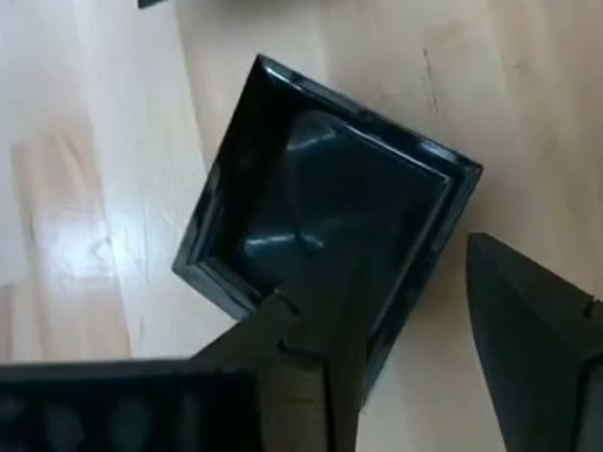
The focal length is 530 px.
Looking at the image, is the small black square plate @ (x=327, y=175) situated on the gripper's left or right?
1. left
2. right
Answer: 1
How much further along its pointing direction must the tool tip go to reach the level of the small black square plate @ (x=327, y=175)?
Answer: 20 millimetres
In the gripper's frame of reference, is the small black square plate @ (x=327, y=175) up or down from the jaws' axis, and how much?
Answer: up by 9 millimetres
